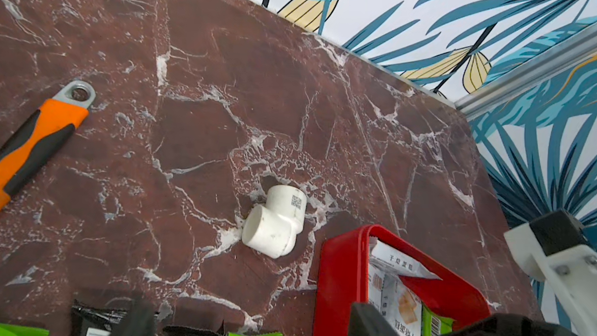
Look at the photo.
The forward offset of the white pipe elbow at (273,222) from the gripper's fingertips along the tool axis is 6.3 inches.
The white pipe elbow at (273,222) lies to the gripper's right.
